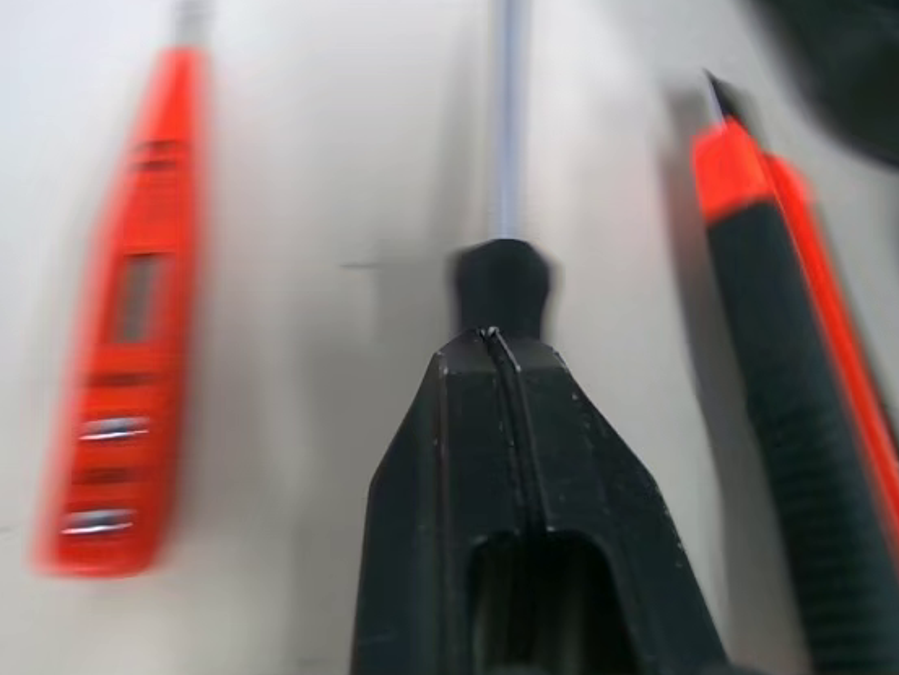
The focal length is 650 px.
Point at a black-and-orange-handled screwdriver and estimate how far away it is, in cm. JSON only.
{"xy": [867, 568], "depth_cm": 8.2}
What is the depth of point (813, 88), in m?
0.130
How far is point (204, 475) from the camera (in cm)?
10.1
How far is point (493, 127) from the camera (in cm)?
12.9
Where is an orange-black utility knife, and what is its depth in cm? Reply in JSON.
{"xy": [112, 480], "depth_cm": 9.0}
